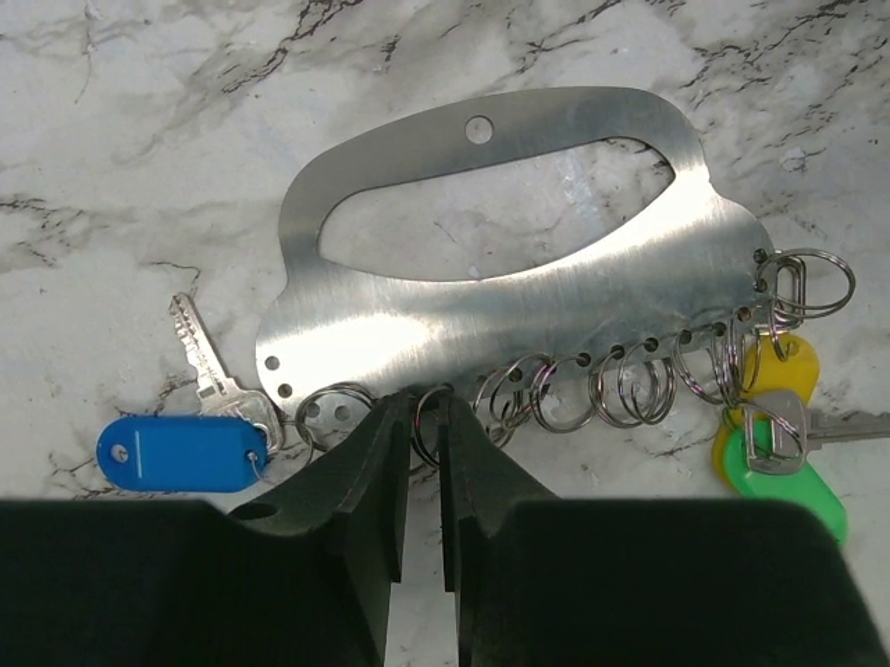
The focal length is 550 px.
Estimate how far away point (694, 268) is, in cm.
15.8
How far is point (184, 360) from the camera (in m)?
0.157
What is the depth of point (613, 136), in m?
0.156
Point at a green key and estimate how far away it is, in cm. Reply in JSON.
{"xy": [801, 487], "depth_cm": 15.7}
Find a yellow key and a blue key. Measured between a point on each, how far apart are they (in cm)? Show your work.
Yellow key: at (796, 374), depth ≈ 15.9 cm
Blue key: at (143, 452), depth ≈ 15.5 cm
Difference across the image ≈ 19.1 cm
Depth difference = 15.9 - 15.5 = 0.4 cm
Straight-line distance = sqrt(difference across the image^2 + depth difference^2) = sqrt(19.1^2 + 0.4^2) = 19.1 cm
